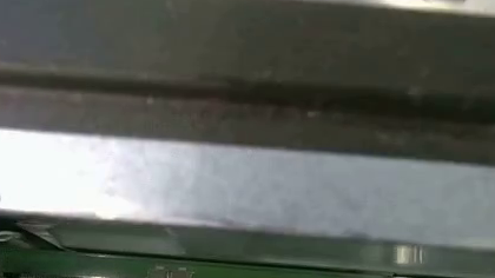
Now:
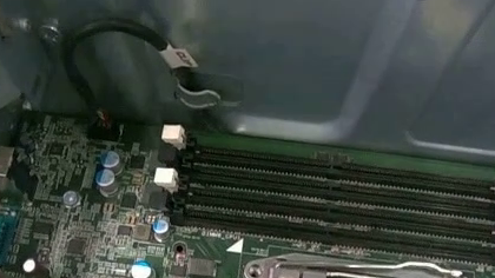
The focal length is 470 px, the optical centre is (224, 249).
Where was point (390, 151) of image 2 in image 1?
[238, 261]
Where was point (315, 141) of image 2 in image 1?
[152, 254]
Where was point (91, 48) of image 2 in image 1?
out of view
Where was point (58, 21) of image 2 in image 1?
out of view
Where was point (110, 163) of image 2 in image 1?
out of view
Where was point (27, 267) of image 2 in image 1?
out of view
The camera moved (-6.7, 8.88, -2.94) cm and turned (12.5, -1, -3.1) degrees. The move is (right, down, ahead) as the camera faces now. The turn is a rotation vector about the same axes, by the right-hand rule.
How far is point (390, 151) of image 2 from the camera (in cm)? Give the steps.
Match in image 1: (238, 261)
Lens distortion: small
Without the rotation = (238, 261) rotated by (-12.5, 1, 3.1) degrees = (243, 367)
Parallax in y = 367 - 151 = 216 px
Pixels from centre = 367 - 249 = 118 px
Depth = (focal length * move down - pixels from centre * move ahead) / parallax = (470 * 8.88 - 118 * (-2.94)) / 216 = (4173.6 - (-346.92)) / 216 = 4520.52 / 216 = 20.9 cm
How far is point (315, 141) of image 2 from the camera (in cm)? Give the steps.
Match in image 1: (152, 254)
Lens distortion: small
Without the rotation = (152, 254) rotated by (-12.5, 1, 3.1) degrees = (156, 354)
Parallax in y = 354 - 141 = 213 px
Pixels from centre = 354 - 249 = 105 px
Depth = (focal length * move down - pixels from centre * move ahead) / parallax = (470 * 8.88 - 105 * (-2.94)) / 213 = (4173.6 - (-308.7)) / 213 = 4482.3 / 213 = 21.0 cm
